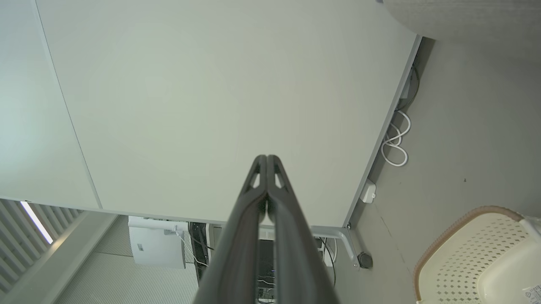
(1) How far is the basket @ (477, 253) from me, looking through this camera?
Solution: Roughly 385 millimetres.
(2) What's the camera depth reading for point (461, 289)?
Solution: Roughly 418 millimetres.
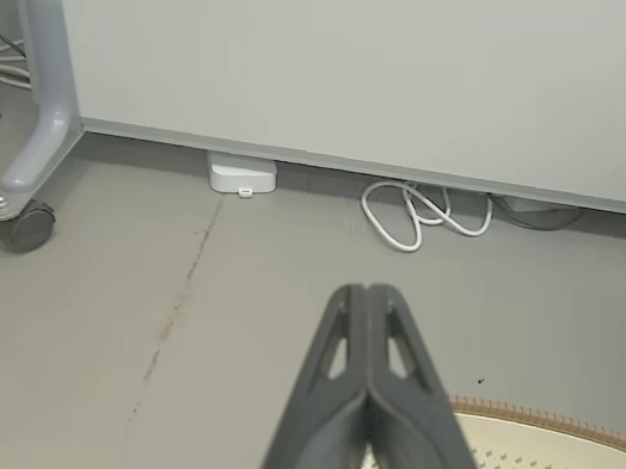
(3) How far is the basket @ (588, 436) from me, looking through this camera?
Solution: Roughly 413 millimetres.
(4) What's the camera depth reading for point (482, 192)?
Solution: Roughly 918 millimetres.
